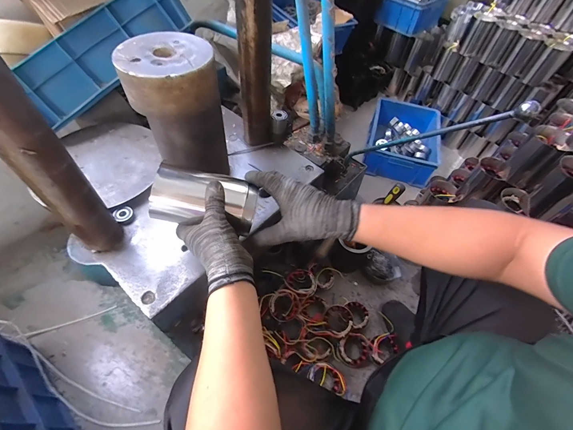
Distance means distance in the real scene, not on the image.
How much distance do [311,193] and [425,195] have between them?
749 mm

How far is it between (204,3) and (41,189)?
1003 mm

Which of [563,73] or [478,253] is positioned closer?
[478,253]

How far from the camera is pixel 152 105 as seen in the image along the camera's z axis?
0.442 m

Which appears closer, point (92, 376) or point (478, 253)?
point (478, 253)

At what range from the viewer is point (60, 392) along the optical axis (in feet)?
2.476

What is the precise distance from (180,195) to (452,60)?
4.607 feet

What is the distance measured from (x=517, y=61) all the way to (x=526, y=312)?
115.6 centimetres

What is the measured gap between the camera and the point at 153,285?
0.489 meters

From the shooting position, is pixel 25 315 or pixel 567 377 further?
pixel 25 315

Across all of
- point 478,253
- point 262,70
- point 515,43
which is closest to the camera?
point 478,253

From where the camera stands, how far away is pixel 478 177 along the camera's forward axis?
91.5cm

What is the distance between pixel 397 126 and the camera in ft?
4.233

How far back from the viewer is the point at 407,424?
13.10 inches

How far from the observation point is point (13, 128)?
0.325 metres

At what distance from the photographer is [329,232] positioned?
0.429 metres

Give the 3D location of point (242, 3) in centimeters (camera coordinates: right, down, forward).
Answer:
(-7.2, -34.8, 47.8)

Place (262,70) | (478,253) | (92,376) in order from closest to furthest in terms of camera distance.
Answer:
(478,253), (262,70), (92,376)

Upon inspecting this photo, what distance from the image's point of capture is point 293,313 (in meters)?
0.829

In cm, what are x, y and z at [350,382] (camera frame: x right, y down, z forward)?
(17.9, 46.9, 81.4)

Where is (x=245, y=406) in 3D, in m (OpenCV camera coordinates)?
(-0.044, 0.204, 0.310)

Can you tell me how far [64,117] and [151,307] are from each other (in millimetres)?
469

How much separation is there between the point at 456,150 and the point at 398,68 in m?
0.583
